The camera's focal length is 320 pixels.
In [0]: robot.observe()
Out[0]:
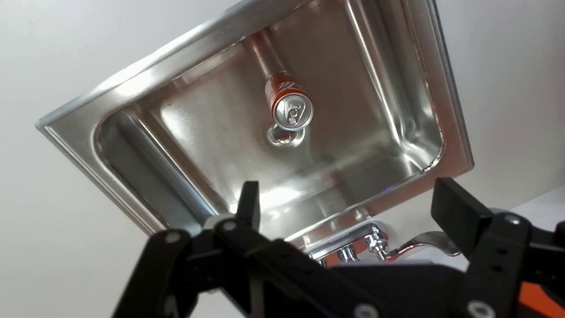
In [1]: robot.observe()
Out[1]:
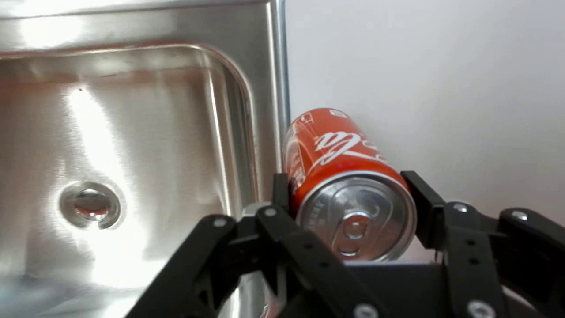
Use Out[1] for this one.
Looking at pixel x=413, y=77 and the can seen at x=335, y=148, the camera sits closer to the can seen at x=335, y=148.
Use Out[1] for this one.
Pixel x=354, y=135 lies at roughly 0.168 m from the camera.
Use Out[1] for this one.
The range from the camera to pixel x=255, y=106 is 0.273 m.
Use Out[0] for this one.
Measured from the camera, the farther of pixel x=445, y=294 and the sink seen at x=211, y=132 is the sink seen at x=211, y=132.
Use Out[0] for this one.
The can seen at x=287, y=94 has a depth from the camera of 0.415 m.
